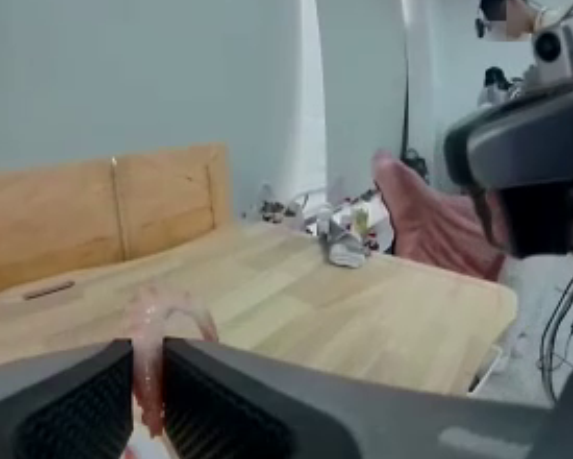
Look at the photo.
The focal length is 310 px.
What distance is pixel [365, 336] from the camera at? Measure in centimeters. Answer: 55 centimeters
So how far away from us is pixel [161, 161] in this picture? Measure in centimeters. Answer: 82 centimeters
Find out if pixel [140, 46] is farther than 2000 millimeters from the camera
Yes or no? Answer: No
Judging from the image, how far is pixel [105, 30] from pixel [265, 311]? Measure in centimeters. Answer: 98 centimeters
